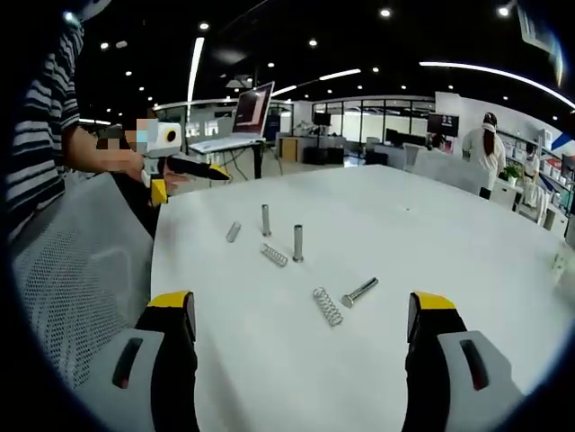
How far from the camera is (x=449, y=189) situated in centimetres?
67.4

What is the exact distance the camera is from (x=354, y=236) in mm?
336

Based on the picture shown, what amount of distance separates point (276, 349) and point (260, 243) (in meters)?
0.194

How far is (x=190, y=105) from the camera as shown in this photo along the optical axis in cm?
430.8

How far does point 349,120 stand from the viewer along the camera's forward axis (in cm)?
487.1

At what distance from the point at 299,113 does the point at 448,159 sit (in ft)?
16.185

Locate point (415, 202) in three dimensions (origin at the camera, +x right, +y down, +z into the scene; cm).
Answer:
(37.4, -3.3, 50.9)

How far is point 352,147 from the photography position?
5.051 meters

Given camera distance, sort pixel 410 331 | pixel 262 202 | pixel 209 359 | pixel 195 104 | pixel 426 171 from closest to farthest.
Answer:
1. pixel 410 331
2. pixel 209 359
3. pixel 262 202
4. pixel 426 171
5. pixel 195 104

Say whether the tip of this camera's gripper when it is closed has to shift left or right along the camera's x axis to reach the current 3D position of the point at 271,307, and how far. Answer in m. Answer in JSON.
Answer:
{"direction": "left", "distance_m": 0.031}

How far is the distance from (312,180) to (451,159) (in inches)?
34.30

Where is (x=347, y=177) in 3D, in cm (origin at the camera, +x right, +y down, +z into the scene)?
(21.3, -14.3, 75.4)

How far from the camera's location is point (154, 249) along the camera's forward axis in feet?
0.924

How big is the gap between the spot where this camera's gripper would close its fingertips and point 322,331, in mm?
74

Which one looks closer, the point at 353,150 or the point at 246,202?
the point at 246,202

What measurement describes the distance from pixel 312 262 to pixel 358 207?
0.248 meters

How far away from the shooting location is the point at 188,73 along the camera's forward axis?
3201 millimetres

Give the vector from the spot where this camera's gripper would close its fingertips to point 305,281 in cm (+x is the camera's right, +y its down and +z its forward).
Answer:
(1.0, 2.7, 11.0)

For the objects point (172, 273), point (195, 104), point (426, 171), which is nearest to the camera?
point (172, 273)

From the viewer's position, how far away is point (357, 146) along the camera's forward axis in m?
4.993

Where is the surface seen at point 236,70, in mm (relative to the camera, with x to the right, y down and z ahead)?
(-1442, -3483, 3561)

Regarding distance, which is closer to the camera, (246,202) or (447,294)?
(447,294)

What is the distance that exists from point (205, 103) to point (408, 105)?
575.2cm

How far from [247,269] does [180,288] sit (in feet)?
0.334

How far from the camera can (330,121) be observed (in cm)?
474.2

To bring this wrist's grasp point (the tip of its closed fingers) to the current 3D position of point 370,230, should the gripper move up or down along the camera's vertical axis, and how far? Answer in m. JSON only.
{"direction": "up", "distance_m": 0.026}

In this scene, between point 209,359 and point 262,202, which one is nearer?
point 209,359
